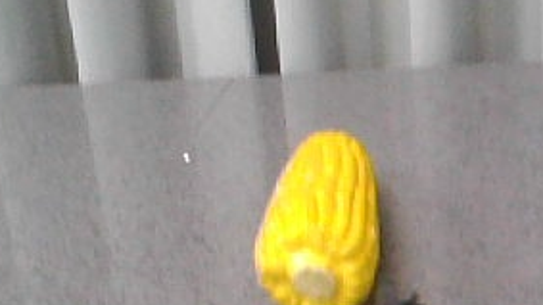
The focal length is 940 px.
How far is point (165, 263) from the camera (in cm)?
45.7
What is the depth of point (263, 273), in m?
0.377
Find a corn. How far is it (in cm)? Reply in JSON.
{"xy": [317, 242], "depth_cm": 37.4}
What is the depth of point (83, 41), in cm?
80.6
